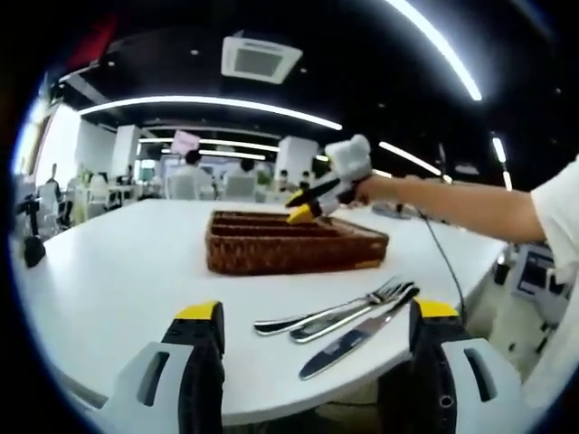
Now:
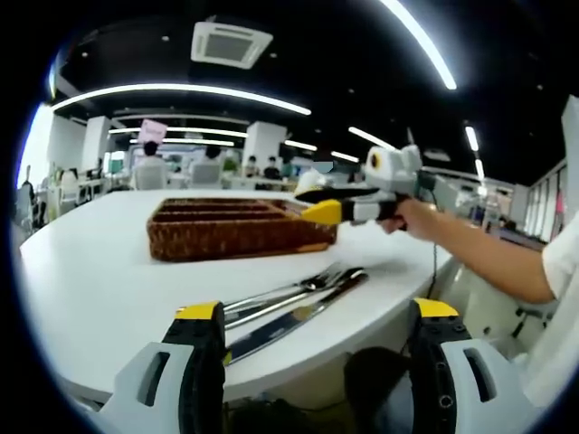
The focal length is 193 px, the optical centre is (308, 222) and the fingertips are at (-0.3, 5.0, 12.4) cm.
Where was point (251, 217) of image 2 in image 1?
[309, 234]
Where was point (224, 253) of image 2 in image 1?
[286, 269]
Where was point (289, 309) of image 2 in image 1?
[360, 321]
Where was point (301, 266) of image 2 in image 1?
[360, 281]
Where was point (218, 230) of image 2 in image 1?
[282, 246]
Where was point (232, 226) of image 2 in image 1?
[296, 242]
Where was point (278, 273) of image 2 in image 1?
[341, 288]
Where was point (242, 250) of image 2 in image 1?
[303, 265]
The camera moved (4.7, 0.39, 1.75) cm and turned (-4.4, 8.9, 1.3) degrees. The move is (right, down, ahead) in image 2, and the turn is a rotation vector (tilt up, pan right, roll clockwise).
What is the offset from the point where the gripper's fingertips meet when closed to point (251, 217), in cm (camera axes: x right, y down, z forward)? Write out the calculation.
Same point in image 1: (309, 234)
Lens distortion: too large to triangulate
Estimated depth ≈ 36.1 cm
Right of the camera ≈ -11.1 cm
Down from the camera ≈ -1.1 cm
Offset = (right, down, depth) − fingertips = (-11.1, -1.1, 36.1) − (-0.3, 5.0, 12.4) = (-10.8, -6.1, 23.7) cm
Is that point where the fingertips would close? no
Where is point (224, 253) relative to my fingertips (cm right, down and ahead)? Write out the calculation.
Same point in image 1: (286, 269)
Lens distortion: too large to triangulate
Estimated depth ≈ 26.0 cm
Right of the camera ≈ -12.2 cm
Down from the camera ≈ 4.5 cm
Offset = (right, down, depth) − fingertips = (-12.2, 4.5, 26.0) − (-0.3, 5.0, 12.4) = (-11.9, -0.5, 13.6) cm
Is that point where the fingertips would close? no
